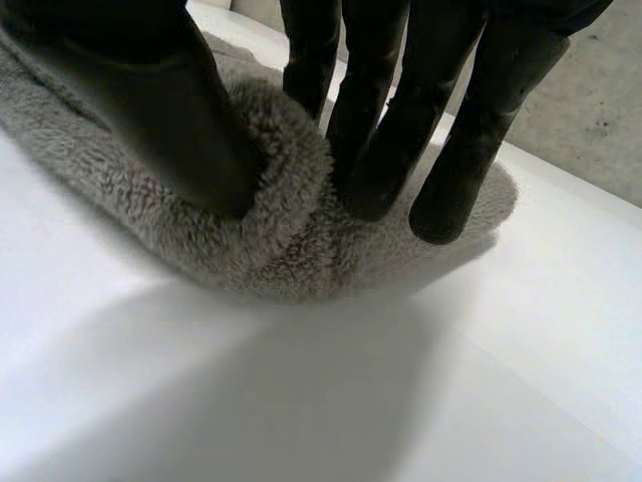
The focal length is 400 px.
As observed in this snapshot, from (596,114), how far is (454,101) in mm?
202

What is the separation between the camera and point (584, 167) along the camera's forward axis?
57.1 cm

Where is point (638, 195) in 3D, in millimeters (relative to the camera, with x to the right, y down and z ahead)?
(444, -59, 541)

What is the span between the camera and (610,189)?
0.558 meters

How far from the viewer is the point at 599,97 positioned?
54.2 centimetres

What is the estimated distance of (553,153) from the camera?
59.1 centimetres

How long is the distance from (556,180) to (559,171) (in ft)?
0.195

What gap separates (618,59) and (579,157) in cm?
13.1

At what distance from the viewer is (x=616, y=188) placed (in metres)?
0.555

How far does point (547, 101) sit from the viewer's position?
579mm

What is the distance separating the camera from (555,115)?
0.578 metres

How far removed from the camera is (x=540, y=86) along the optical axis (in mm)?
579

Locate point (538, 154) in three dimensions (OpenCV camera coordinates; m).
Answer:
(0.339, -0.128, 0.603)

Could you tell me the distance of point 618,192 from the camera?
554mm

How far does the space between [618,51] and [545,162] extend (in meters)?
0.161

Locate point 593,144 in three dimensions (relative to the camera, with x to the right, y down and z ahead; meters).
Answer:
(0.393, -0.133, 0.558)
